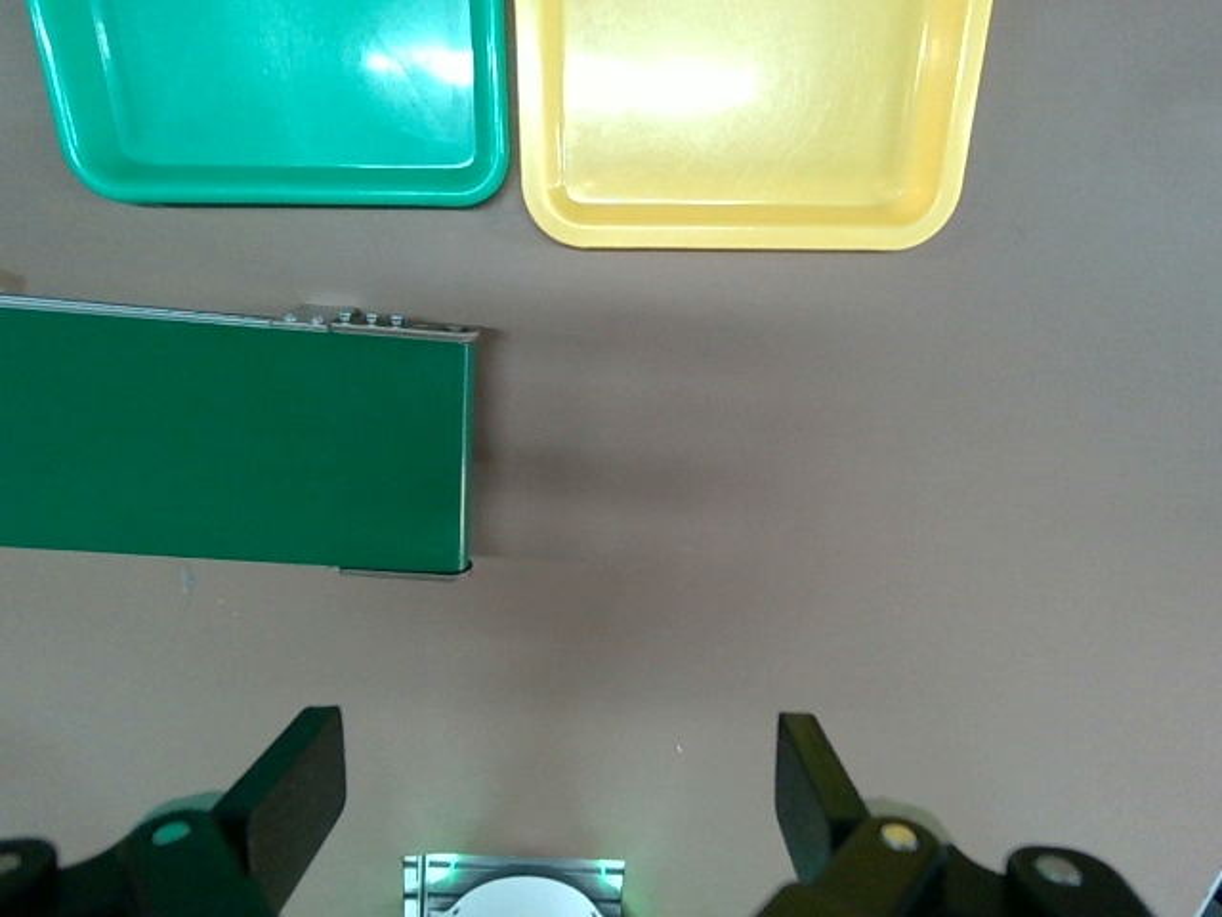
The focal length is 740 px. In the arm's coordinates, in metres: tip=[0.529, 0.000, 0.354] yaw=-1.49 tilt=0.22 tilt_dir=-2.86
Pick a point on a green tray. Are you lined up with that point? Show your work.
Green tray: pixel (270, 98)
Going straight down, the gripper lands at: (571, 380)
Gap right in the image ≈ -0.172 m
Gap up in the image ≈ 0.174 m
Image right, in the arm's axes = (cos(yaw), sin(yaw)) = (cos(-1.49), sin(-1.49)) = (0.081, -0.997)
Image up, in the arm's axes = (-sin(yaw), cos(yaw)) = (0.997, 0.081)
Move = gap right × image right + gap up × image up = -0.172 × (0.081, -0.997) + 0.174 × (0.997, 0.081) = (0.160, 0.186) m
Goal = tip + move = (0.529, 0.000) + (0.160, 0.186) = (0.689, 0.186) m
Length of the move = √(0.160² + 0.186²) = 0.245 m
Lined up (within 0.02 m)? 0.245 ≥ 0.02, so no
